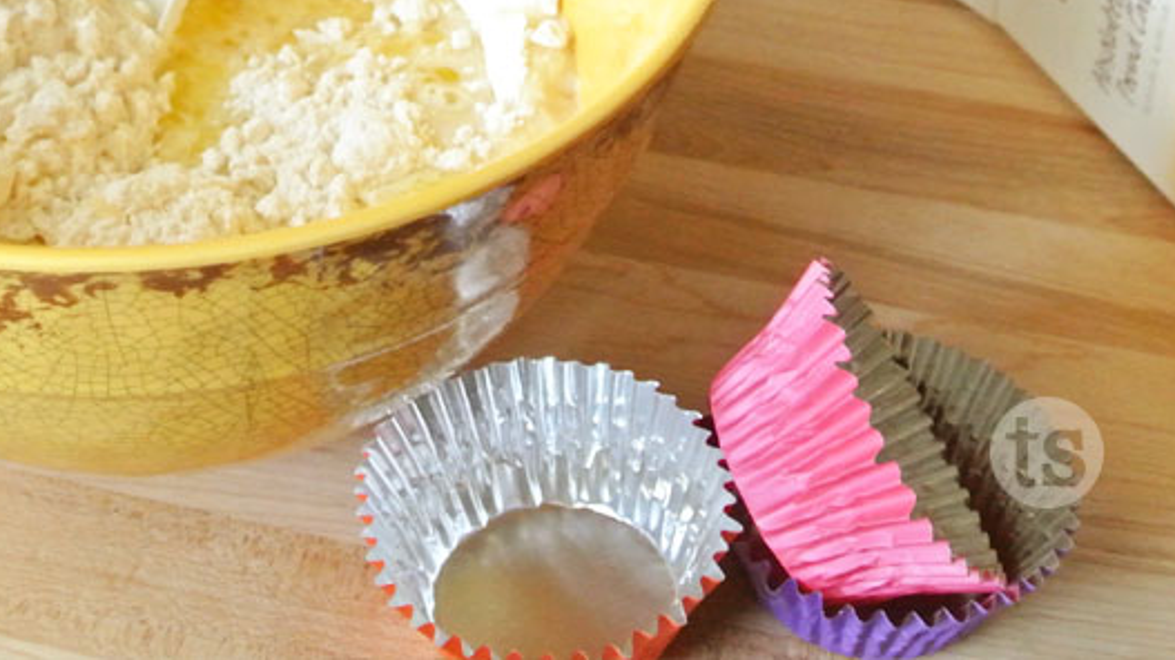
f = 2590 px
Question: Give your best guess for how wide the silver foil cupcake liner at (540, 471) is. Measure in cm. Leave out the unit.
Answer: 6.2

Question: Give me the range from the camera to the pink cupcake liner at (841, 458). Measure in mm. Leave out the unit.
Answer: 513

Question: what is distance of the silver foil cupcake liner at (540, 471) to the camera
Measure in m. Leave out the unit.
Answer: 0.548

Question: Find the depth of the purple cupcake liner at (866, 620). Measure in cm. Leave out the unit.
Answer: 51.6

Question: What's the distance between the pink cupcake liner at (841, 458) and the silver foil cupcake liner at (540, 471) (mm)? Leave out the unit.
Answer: 69

